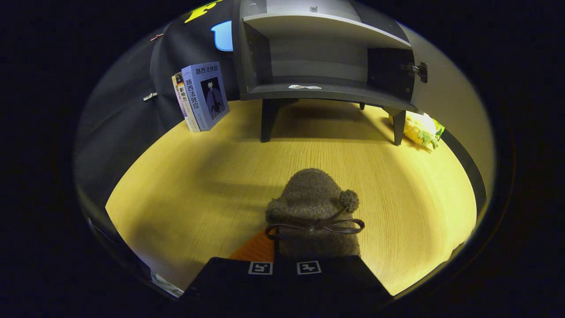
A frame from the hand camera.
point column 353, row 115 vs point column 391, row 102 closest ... point column 391, row 102
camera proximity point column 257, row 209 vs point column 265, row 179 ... point column 257, row 209
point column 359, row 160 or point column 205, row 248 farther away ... point column 359, row 160
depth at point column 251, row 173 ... 23.2 cm
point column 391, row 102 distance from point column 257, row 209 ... 29.5 cm
